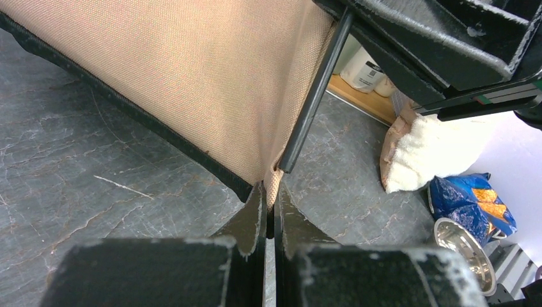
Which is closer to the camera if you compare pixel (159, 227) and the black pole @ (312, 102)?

The black pole @ (312, 102)

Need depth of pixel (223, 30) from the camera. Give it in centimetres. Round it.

Approximately 14 cm

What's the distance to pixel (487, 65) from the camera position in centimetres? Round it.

Approximately 10 cm

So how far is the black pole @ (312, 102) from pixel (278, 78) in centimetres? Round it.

Approximately 3 cm

